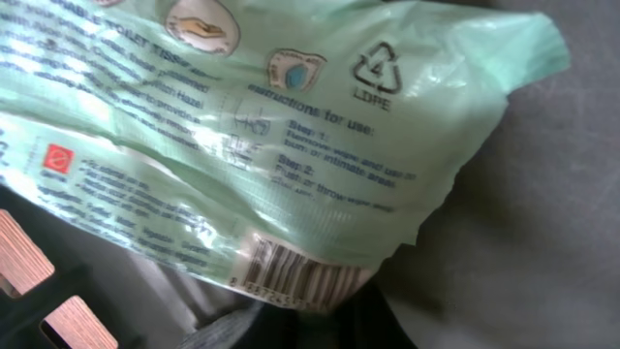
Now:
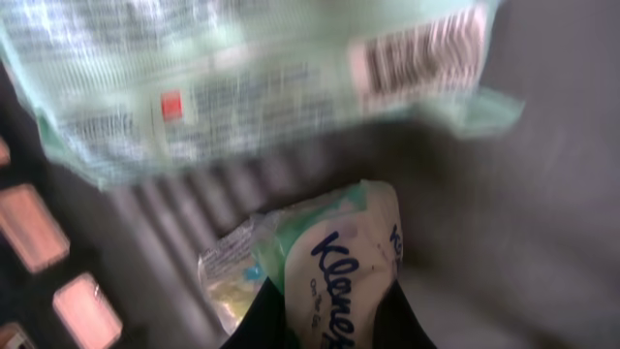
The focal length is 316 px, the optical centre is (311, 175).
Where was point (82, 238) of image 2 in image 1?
[71, 260]
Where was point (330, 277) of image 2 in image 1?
moved
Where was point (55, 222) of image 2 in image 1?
[40, 247]
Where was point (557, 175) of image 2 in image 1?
[595, 228]
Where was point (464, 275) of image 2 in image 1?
[472, 317]
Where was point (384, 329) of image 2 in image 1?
on the gripper
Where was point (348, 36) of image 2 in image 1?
moved
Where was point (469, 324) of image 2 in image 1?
out of view
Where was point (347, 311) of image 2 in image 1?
on the gripper
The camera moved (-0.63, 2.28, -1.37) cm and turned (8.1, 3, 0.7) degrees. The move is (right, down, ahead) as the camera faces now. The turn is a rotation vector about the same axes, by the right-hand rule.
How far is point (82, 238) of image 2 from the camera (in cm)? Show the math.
Same point in image 1: (71, 260)
Lens distortion: small
Corrected for the turn = (71, 260) rotated by (-8.1, -3, -0.7) degrees = (31, 319)
Shift in y = 319 - 238 = 81 px
Pixels from centre = 319 - 175 = 144 px
Depth = (focal length * move down - pixels from centre * move ahead) / shift = (316 * 2.28 - 144 * (-1.37)) / 81 = (720.48 - (-197.28)) / 81 = 917.76 / 81 = 11.3 cm
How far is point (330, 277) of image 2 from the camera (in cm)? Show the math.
Same point in image 1: it moved, so can't triangulate
Depth ≈ 6.8 cm
